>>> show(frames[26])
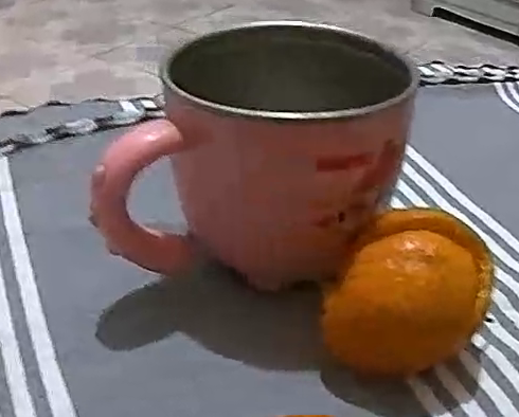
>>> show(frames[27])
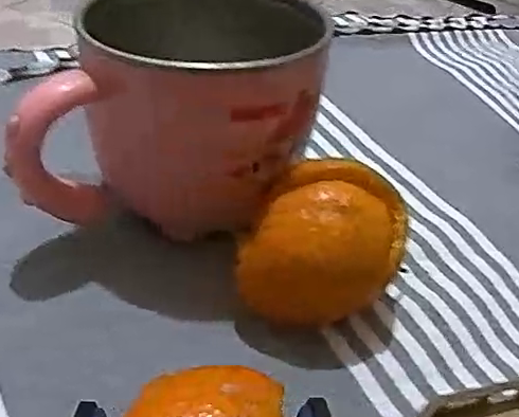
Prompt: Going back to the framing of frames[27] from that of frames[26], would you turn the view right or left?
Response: right

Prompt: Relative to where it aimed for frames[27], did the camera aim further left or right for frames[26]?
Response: left

